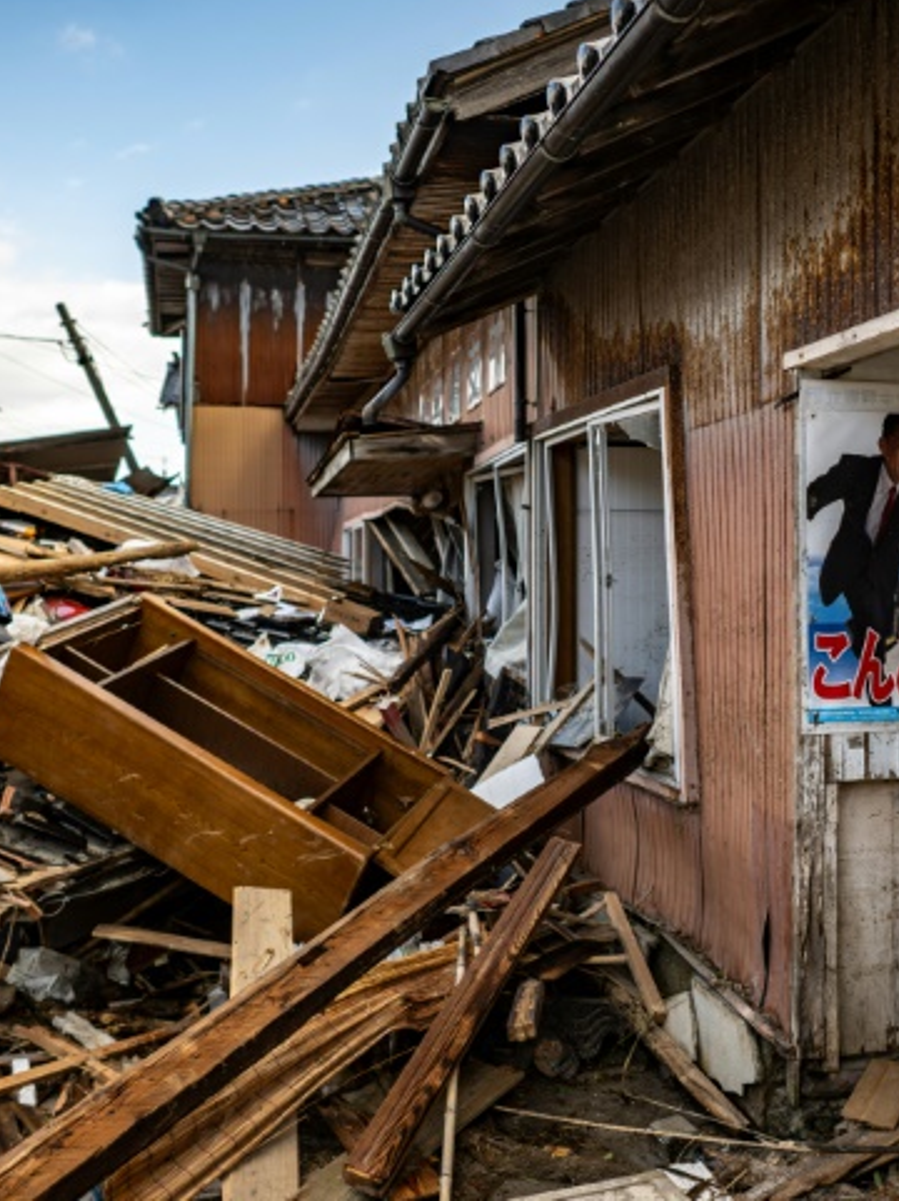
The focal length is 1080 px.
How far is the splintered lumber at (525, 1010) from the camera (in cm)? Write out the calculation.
Edges: (531, 977), (519, 1043)
Physical size ≈ 29.1 cm
Size in pixels = √((531 - 519)² + (1043 - 977)²) = 67 px
Distance from the camera = focal length × physical size / size in pixels = 1080 × 29.1 / 67 = 469.1 cm
